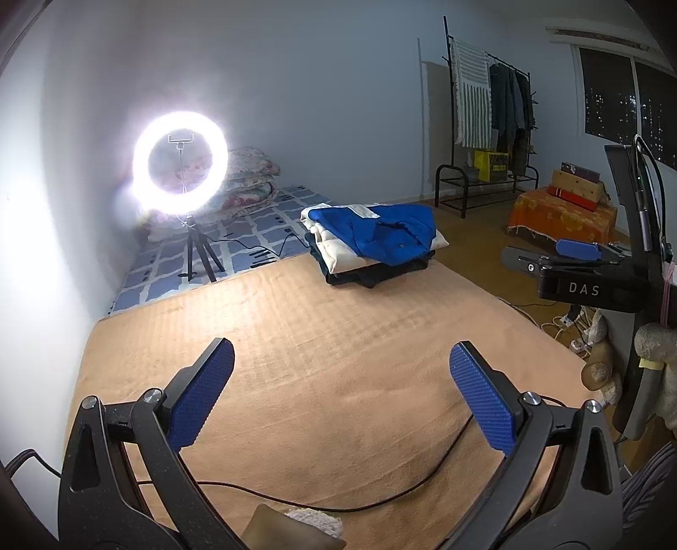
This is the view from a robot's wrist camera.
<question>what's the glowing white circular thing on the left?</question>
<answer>It's a ring light on a stand.</answer>
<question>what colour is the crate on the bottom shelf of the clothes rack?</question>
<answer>The crate is yellow.</answer>
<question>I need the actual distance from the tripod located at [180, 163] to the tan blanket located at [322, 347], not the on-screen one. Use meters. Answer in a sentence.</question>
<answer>It's about 0.54m.</answer>
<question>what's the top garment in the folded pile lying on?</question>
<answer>White folded fabric</answer>
